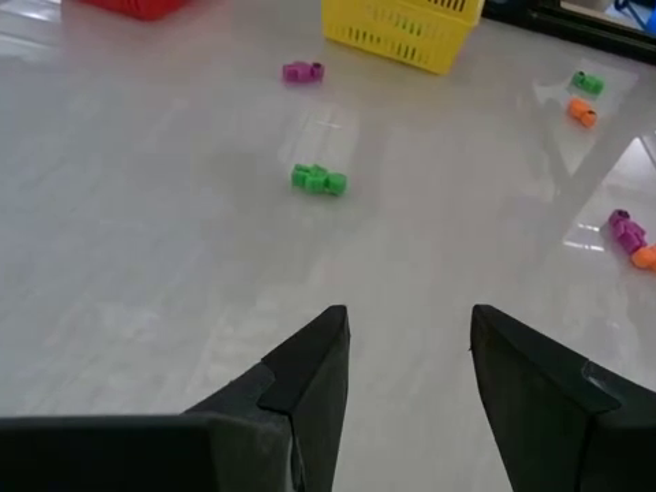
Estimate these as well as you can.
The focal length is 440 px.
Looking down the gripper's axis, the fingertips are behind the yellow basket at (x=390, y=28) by 34.8 cm.
